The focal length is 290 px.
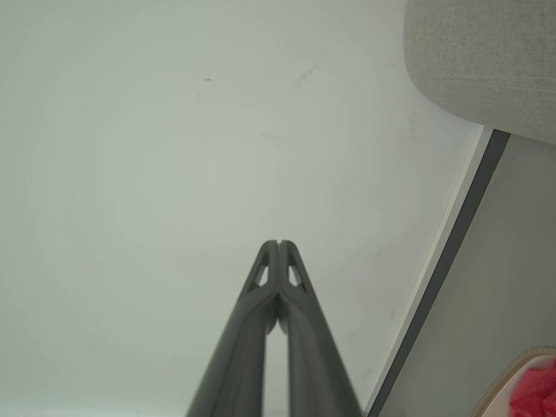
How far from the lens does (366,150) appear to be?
1.839 feet

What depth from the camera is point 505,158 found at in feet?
1.862

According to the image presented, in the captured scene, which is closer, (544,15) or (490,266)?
(544,15)

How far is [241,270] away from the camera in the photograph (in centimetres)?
66.0

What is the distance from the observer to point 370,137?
551 mm

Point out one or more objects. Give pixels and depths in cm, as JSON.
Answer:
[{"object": "basket", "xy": [520, 362], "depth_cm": 33.1}]

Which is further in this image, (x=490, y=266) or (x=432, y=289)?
(x=432, y=289)

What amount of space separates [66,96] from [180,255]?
36.5cm

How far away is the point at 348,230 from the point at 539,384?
40.1cm

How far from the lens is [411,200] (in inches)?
23.95

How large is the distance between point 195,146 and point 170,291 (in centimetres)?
36.3

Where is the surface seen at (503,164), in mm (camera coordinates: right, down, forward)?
(467, -93, 569)

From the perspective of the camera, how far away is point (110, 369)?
780 mm

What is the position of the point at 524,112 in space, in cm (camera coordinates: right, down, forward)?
(19.4, -7.7, 21.6)

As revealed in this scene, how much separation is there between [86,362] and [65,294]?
25.7 cm

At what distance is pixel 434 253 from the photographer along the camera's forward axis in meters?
0.662

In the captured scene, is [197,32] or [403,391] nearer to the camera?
[197,32]

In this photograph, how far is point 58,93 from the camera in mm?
495
